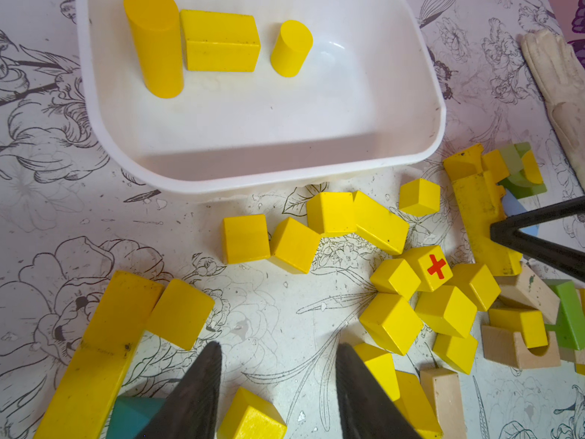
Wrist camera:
pixel <412, 289> distance from viewpoint: 0.215 metres.
pixel <107, 324> vs pixel <313, 31> closest: Pixel <107, 324>.
sensor-to-pixel <63, 191> distance: 0.162 metres.
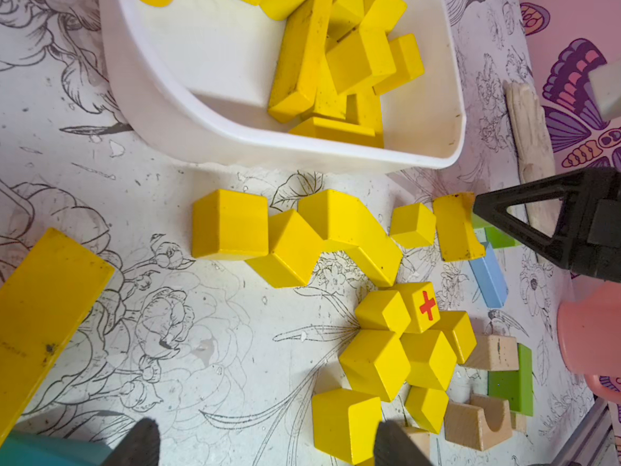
pixel <614, 14> distance from viewpoint: 0.621 metres.
pixel <205, 59> vs pixel <338, 305> closest: Pixel <205, 59>.
sensor-to-pixel <512, 400> distance: 0.357 metres.
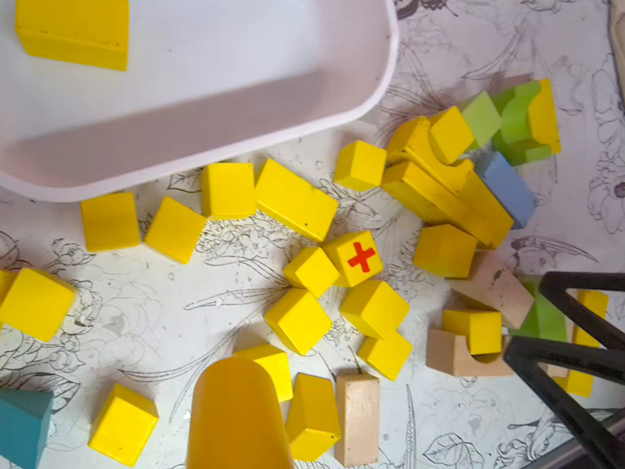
pixel <450, 276> distance from viewpoint: 0.323 metres.
pixel <12, 351> vs pixel <599, 121> closest: Pixel <12, 351>.
sensor-to-pixel <253, 429> distance: 0.097 metres.
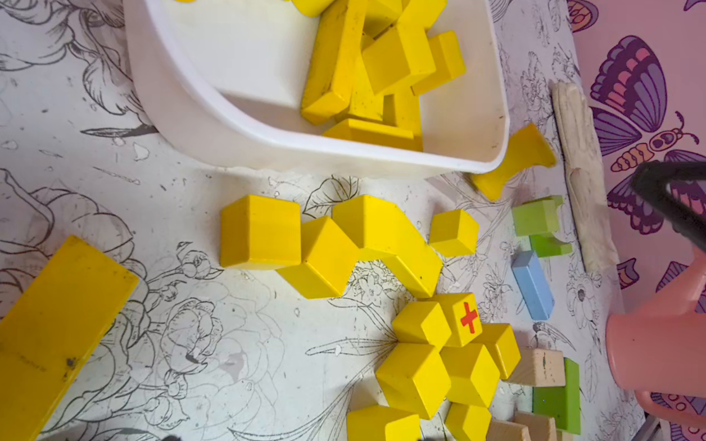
pixel <406, 33> distance from viewpoint: 0.250 metres.
pixel <415, 311> vs pixel <605, 260> closest: Pixel <415, 311>.
sensor-to-pixel <362, 287> distance: 0.248 metres.
